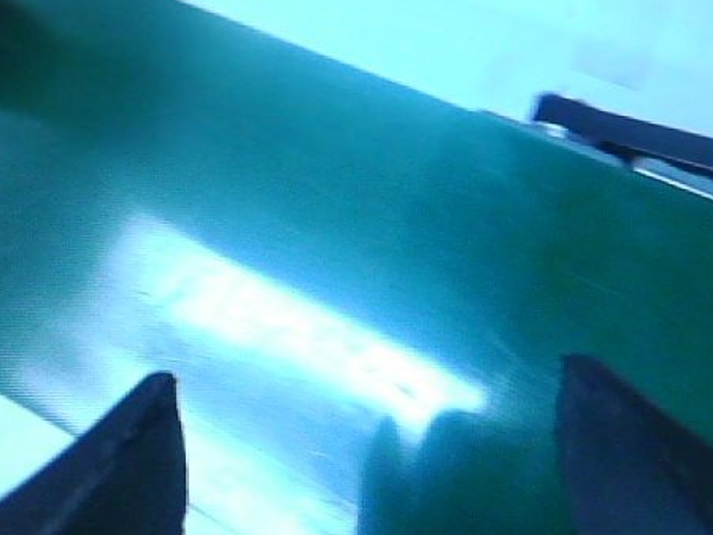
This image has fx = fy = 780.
Question: Quick one: depth of pixel (23,202) in meters? Use a full sentence.
Answer: Pixel (23,202) sits 0.266 m from the camera.

Question: Would pixel (142,221) be farther from the viewpoint than pixel (683,2)? Return a boolean.
Answer: false

Question: What distance separates pixel (661,300) from the camera in meters? Use a full sentence.
Answer: From the lens, pixel (661,300) is about 0.226 m away.

Question: Could you work out the distance between pixel (661,300) and pixel (142,221) in meters? Use a full sentence.
Answer: A straight line from pixel (661,300) to pixel (142,221) would be 0.163 m long.

